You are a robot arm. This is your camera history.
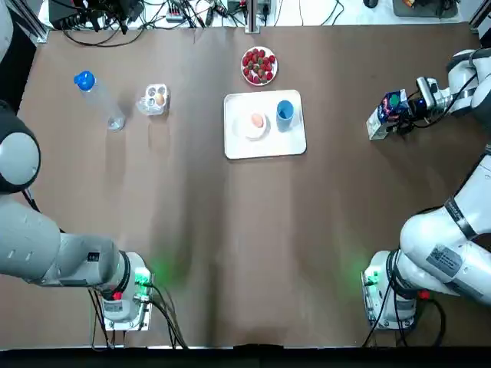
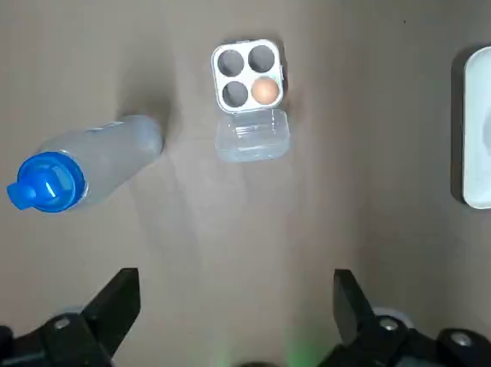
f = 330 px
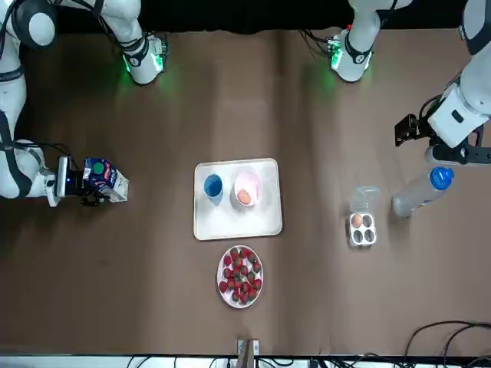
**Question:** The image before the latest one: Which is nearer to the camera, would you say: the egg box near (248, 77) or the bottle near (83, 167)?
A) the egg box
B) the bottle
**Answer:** B) the bottle

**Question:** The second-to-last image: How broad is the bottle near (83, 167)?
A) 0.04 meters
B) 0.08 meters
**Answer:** B) 0.08 meters

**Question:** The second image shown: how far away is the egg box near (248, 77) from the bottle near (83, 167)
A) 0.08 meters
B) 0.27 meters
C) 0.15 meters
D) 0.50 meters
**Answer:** B) 0.27 meters

